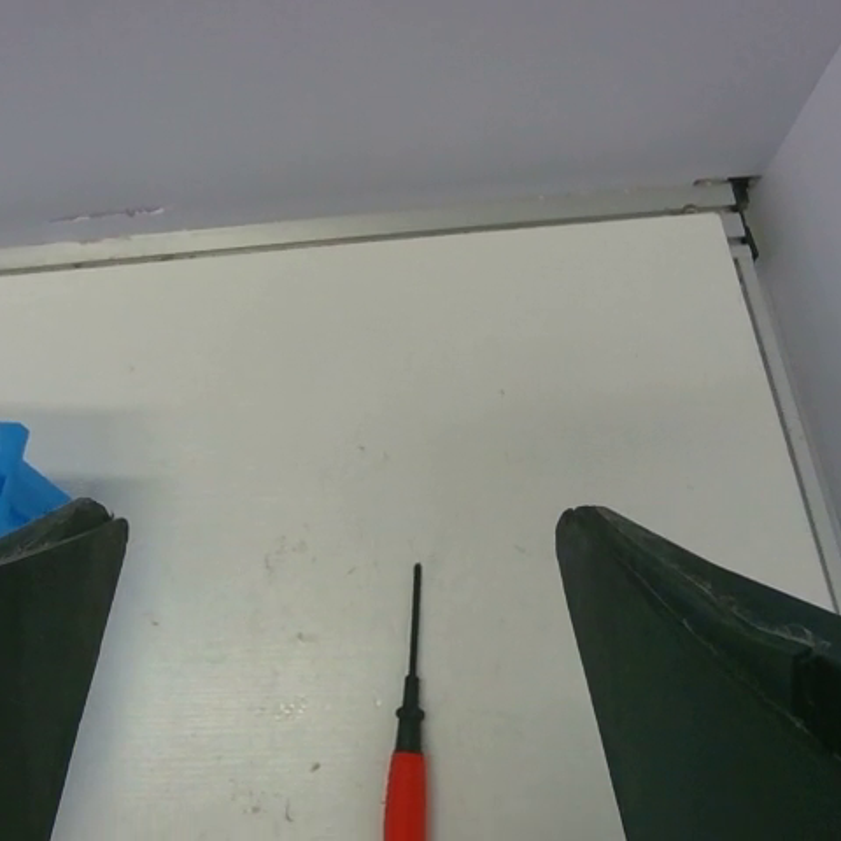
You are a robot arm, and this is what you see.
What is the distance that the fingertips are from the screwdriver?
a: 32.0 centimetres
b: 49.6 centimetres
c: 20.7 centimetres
a
